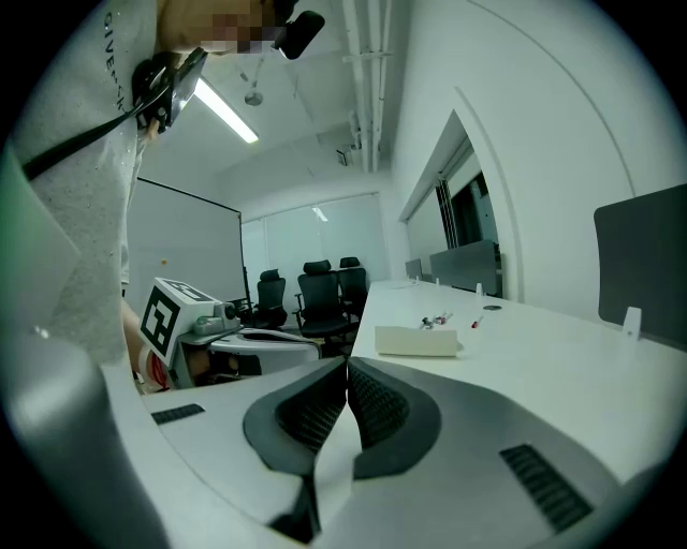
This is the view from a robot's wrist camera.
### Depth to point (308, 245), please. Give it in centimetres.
304.1 cm.

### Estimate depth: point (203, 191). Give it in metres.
Close to 2.741 m.

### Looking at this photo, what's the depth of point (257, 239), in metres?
Around 3.178 m.

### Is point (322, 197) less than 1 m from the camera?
no

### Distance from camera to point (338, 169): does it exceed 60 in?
yes

